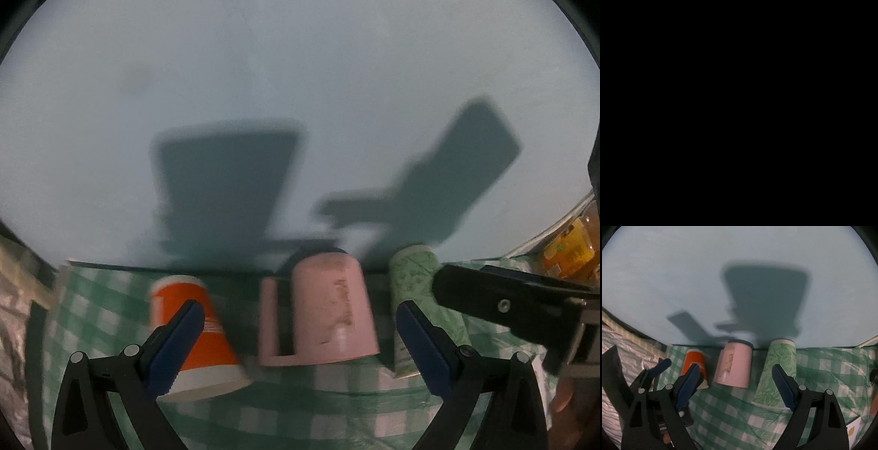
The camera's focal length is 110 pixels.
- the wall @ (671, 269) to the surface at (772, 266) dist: 10.8 cm
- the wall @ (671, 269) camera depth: 8.6 cm
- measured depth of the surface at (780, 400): 12.8 cm
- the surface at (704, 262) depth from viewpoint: 7.9 cm
